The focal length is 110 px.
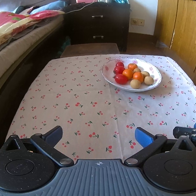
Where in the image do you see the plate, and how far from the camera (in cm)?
[157,82], 28.9 cm

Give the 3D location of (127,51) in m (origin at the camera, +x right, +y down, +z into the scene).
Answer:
(0.289, -0.465, 1.045)

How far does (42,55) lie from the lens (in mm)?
485

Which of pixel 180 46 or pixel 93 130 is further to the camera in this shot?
pixel 180 46

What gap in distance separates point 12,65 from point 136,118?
41.9 cm

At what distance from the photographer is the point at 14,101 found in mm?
282

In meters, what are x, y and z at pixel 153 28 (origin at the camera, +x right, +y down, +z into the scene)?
(0.713, -0.916, 1.130)

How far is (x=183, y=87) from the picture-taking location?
0.981 ft

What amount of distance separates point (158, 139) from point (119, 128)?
0.15 metres

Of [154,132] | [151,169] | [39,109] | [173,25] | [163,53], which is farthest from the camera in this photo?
[163,53]

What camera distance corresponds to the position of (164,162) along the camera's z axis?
0.05 metres

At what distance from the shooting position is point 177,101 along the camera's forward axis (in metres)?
0.27

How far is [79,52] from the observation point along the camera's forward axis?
498mm

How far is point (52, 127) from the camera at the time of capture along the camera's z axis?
0.23 metres

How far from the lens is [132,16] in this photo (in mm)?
1058

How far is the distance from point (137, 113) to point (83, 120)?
12.4 centimetres

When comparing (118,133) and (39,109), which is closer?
(118,133)

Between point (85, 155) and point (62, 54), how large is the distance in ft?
1.55
